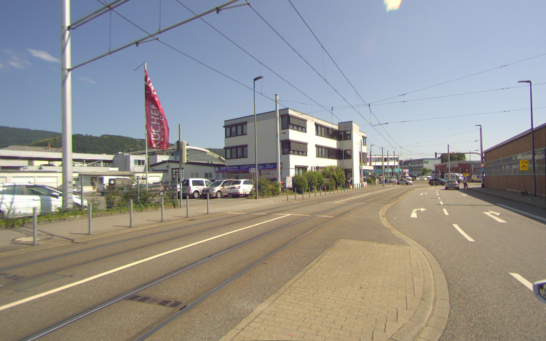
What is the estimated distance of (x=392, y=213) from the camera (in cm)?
1238

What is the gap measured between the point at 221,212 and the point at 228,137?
3395 cm

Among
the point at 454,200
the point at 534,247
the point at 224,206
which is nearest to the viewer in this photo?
the point at 534,247

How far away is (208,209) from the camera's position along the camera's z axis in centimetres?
1406

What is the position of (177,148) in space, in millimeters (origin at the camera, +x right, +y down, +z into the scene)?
(-5230, -1260, 15066)

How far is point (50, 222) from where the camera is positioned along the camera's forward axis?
948cm

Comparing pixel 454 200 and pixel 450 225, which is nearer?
pixel 450 225

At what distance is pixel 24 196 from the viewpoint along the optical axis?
10336mm

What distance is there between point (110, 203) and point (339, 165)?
45319 millimetres

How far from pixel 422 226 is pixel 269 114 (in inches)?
1331

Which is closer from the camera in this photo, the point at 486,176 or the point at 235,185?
the point at 235,185

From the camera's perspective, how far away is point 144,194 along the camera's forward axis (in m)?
13.5

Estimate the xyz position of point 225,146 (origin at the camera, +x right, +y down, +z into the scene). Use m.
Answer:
(-8.26, -4.17, 46.47)

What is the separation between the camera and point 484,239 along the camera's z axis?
7.24m

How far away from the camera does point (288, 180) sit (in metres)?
28.8

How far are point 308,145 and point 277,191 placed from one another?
62.8ft

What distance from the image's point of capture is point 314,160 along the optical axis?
4550 cm

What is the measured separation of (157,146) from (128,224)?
22.1 feet

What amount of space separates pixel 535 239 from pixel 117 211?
1445cm

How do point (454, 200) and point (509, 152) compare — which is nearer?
point (454, 200)

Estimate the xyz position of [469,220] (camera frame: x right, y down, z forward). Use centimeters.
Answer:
(712, 169, 1028)

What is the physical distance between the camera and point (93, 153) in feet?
233

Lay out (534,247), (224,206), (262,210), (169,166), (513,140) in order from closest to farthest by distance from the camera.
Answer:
(534,247) < (262,210) < (224,206) < (513,140) < (169,166)
